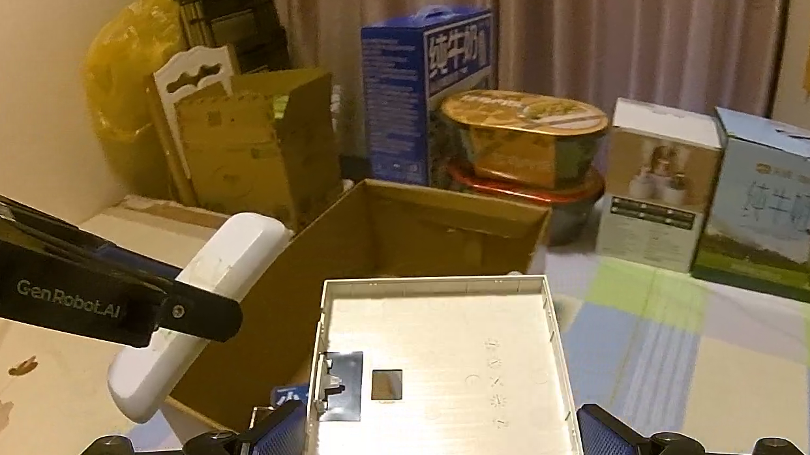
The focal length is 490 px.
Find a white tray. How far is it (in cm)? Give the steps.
Pixel: (482, 420)
Edge pixels: (310, 392), (569, 385)
Span in pixels = √((569 − 310)² + (392 − 385)²) = 259 px
True span ≈ 8.0 cm
Distance = focal length × true span ÷ span in pixels = 490 × 8.0 ÷ 259 = 15.1 cm
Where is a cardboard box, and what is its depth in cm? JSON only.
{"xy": [804, 217], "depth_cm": 46.6}
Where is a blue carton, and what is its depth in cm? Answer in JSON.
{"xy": [420, 58], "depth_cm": 53.3}
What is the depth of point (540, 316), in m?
0.168
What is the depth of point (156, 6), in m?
1.179
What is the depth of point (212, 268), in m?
0.201
